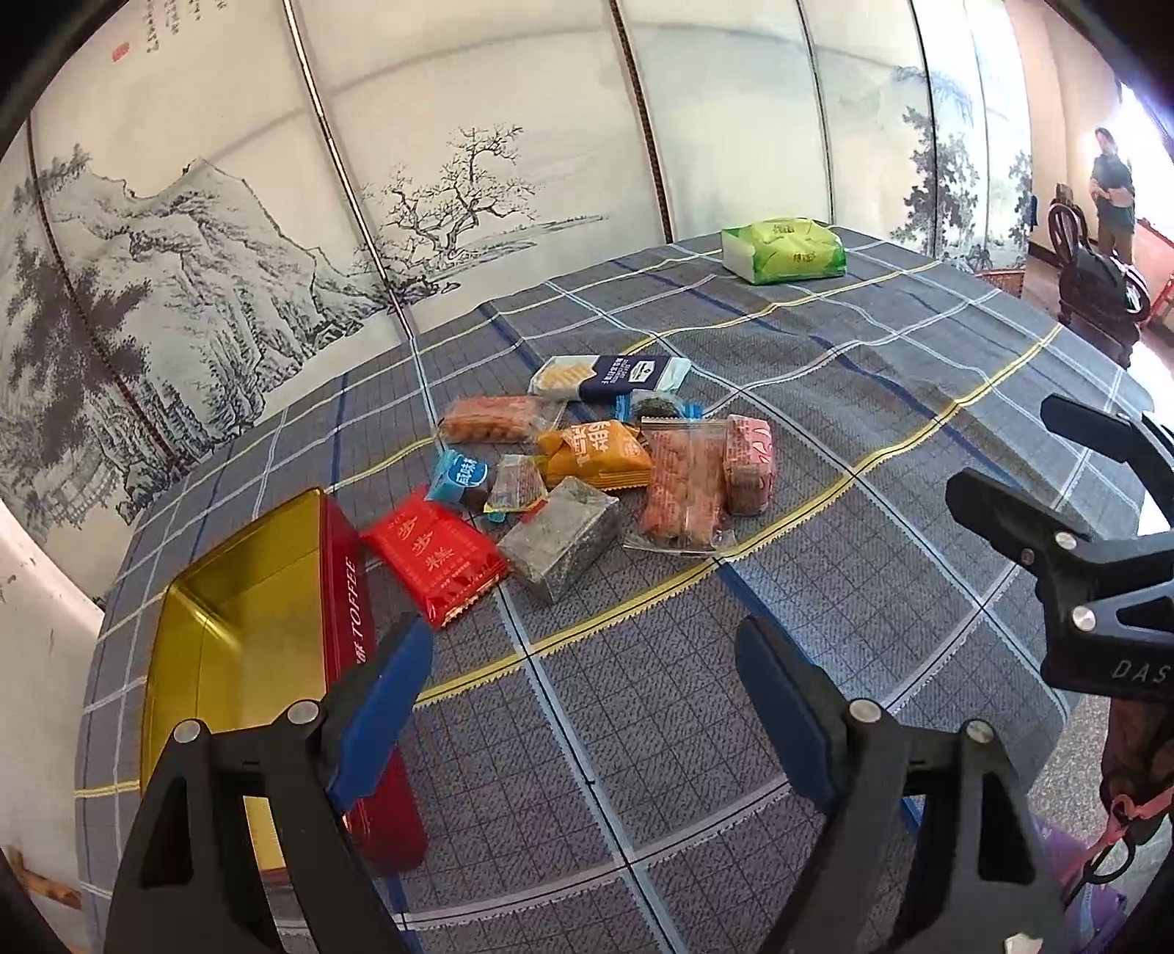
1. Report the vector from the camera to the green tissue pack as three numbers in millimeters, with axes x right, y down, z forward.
[226, -282, 422]
